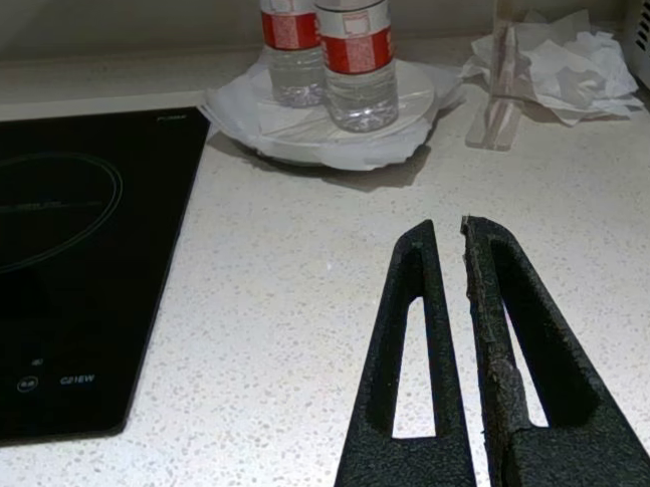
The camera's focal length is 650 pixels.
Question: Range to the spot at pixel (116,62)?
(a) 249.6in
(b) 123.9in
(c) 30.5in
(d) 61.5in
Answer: c

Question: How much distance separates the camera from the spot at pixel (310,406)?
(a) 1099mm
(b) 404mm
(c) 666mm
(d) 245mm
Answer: b

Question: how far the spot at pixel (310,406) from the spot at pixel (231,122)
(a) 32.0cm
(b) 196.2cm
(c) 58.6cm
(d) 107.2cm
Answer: a

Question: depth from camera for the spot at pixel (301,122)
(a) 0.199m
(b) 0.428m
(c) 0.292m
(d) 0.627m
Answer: d

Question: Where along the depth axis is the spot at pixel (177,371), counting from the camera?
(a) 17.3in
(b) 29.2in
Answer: a

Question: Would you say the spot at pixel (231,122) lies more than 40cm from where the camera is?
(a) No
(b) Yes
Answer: b

